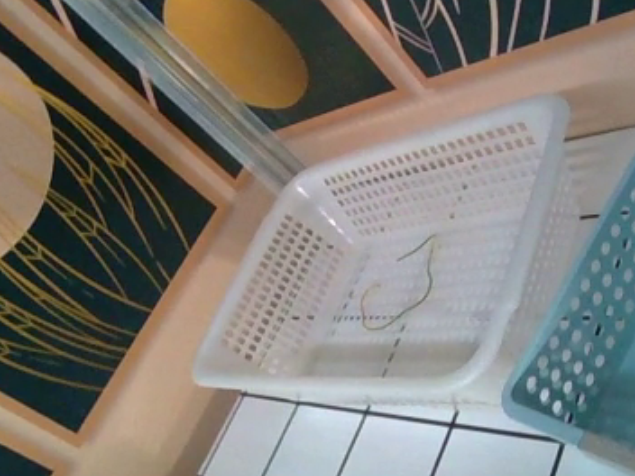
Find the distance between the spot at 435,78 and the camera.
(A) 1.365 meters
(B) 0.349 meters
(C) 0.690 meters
C
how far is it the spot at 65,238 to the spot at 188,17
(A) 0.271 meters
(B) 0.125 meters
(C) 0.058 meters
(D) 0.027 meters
A
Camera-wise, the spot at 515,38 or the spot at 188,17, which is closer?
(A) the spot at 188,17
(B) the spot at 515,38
B
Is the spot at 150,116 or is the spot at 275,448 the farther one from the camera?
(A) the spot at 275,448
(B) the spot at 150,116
B
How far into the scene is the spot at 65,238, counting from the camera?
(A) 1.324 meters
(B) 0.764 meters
B
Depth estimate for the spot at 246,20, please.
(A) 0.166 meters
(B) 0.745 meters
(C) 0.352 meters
B
